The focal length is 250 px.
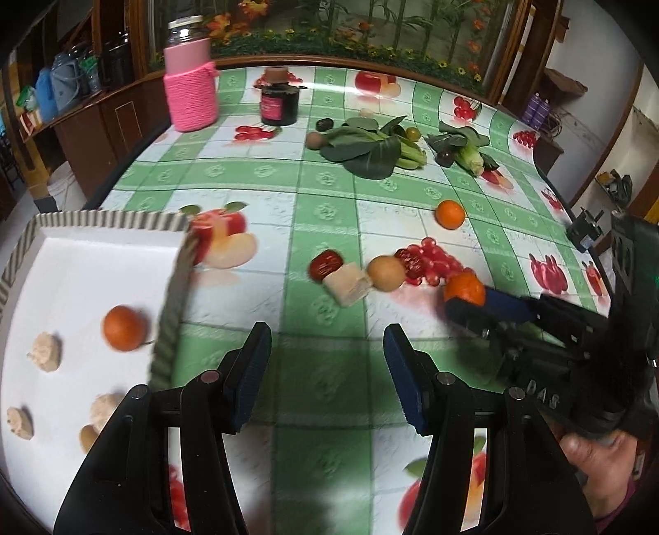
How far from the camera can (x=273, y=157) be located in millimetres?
275

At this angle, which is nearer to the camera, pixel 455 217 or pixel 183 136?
pixel 455 217

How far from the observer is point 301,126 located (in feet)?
1.094

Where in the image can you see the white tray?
(103, 255)

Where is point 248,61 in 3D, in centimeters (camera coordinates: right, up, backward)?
(-32.1, 84.9, -74.4)

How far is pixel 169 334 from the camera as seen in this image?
0.135 m

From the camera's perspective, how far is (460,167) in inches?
13.09

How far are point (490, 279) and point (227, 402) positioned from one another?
0.241m

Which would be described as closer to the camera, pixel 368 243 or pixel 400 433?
pixel 400 433

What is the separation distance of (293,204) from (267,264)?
7.1cm

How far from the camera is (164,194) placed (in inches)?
8.83

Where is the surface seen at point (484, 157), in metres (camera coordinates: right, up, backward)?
(0.258, 0.181, -0.328)

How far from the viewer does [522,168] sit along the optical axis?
40.5 centimetres

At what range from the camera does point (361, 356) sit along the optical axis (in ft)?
0.527

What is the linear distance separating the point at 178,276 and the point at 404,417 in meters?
0.175

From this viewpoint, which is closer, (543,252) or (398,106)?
(543,252)

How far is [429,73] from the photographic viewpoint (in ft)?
2.918

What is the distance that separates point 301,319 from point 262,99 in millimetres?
312
